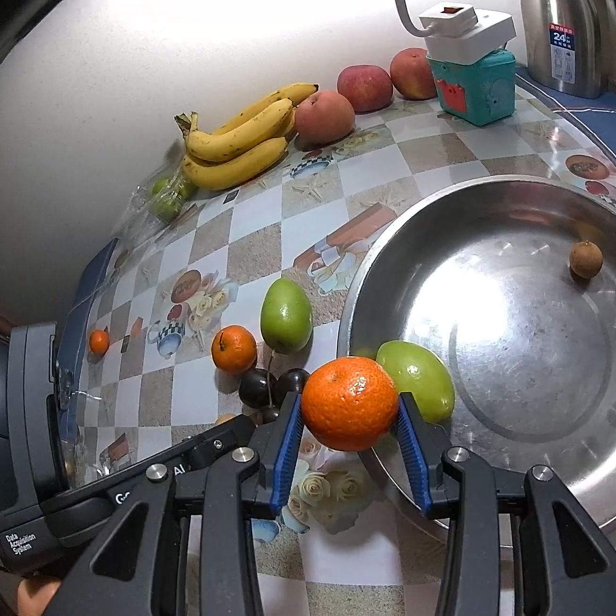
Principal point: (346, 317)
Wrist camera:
quick one: x, y, z of the orange mandarin from the camera in cm? axes x right, y down, z forward.
0.1, 2.7, 10.2
